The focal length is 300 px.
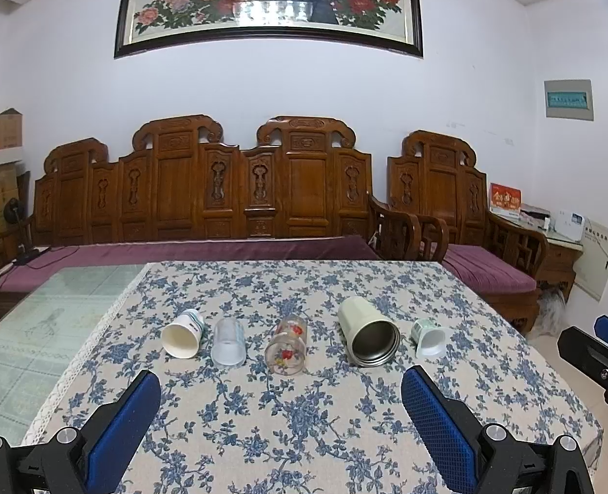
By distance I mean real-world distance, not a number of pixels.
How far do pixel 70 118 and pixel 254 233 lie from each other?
1439mm

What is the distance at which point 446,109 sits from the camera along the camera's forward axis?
1.577 meters

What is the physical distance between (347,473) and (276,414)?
134 millimetres

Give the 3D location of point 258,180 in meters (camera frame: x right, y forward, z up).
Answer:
(-0.234, 1.539, 0.353)

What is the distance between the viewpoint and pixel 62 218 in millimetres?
1406

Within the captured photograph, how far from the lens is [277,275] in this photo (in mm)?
830

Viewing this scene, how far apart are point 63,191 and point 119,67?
0.839 m

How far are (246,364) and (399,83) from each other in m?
1.711

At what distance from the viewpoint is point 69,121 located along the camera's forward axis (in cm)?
134.0

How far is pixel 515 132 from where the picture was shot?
1629mm

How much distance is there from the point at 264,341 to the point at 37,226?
189.0cm

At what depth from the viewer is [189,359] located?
47.0cm

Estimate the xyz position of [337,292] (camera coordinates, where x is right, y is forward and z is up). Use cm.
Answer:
(8.5, 75.1, -11.4)

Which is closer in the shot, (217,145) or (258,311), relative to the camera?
(258,311)

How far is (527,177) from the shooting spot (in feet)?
5.498

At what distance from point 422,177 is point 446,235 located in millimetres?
678

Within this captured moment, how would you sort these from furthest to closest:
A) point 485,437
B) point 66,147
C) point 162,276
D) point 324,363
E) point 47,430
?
point 66,147 → point 162,276 → point 324,363 → point 47,430 → point 485,437

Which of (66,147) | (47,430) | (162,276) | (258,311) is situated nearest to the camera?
(47,430)

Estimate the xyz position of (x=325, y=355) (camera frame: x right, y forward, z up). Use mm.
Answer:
(41, 509, -193)

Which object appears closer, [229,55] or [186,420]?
[186,420]

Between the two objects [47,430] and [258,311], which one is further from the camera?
[258,311]

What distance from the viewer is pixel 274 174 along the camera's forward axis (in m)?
1.544

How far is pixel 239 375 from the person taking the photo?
1.458 feet
